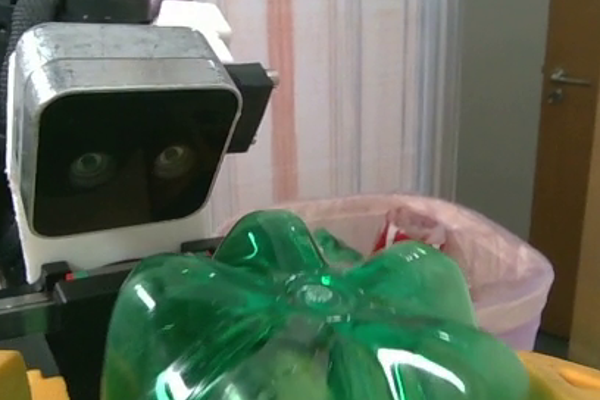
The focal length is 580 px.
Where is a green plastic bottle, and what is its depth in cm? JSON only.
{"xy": [286, 390], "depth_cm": 7.4}
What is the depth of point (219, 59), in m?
0.13
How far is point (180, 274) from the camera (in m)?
0.10
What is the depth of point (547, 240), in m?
2.04
